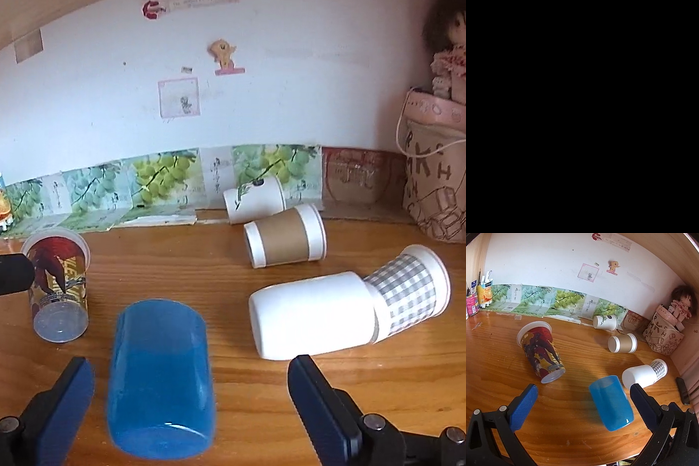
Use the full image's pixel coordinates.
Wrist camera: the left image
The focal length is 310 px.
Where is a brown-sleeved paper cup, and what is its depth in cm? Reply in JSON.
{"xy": [286, 235], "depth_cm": 32.0}
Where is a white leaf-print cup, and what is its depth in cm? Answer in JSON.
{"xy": [256, 199], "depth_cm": 43.0}
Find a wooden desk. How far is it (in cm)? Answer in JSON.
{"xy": [438, 400], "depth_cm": 16.7}
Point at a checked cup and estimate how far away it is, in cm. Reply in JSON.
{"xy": [408, 292], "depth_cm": 20.2}
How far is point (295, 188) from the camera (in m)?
0.511
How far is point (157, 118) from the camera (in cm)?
49.9
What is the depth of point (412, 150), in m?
0.361
